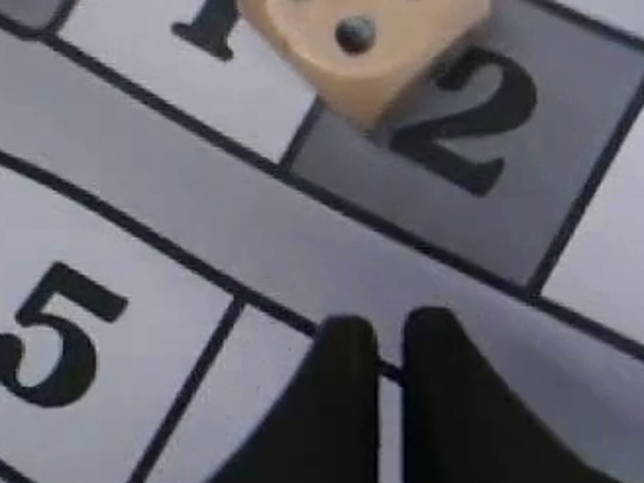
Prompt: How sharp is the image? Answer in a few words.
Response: Slightly soft and blurry

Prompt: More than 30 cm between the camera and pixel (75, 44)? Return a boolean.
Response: False

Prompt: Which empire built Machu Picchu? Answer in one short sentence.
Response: The Inca Empire built Machu Picchu.

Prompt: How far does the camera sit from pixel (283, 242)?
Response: 16.2 cm

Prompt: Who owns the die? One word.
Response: Unknown

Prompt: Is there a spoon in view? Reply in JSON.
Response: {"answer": "no"}

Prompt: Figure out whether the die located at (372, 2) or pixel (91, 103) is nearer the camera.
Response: The die located at (372, 2)

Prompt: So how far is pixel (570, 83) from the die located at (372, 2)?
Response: 4.2 cm

